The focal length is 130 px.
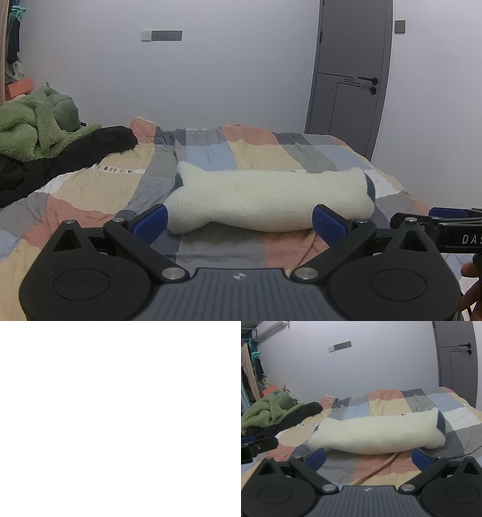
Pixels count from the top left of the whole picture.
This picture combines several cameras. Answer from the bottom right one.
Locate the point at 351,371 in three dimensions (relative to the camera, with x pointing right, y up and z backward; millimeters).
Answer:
(-161, 712, -1915)

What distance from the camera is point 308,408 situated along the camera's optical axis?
0.94 m

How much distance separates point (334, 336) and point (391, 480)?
6.606ft

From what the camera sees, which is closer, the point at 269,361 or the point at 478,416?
the point at 478,416

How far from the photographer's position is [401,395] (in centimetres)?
88.9

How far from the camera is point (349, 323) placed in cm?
159.1

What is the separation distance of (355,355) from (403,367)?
72.8cm

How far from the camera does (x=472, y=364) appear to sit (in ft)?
2.78

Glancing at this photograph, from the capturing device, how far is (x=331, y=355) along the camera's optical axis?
1.84 m

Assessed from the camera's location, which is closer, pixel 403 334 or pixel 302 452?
pixel 302 452

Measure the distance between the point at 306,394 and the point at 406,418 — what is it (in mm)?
2081

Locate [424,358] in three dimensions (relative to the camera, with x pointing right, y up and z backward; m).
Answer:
(0.905, 0.893, -1.669)

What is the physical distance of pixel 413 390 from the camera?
0.93 metres

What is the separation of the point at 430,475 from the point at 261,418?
102.2cm

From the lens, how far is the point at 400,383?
1.90 meters

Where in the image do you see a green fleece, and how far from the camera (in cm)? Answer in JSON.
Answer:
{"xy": [269, 412], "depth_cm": 83.4}

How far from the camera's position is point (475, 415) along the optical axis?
1.551ft

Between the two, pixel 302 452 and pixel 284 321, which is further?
pixel 284 321
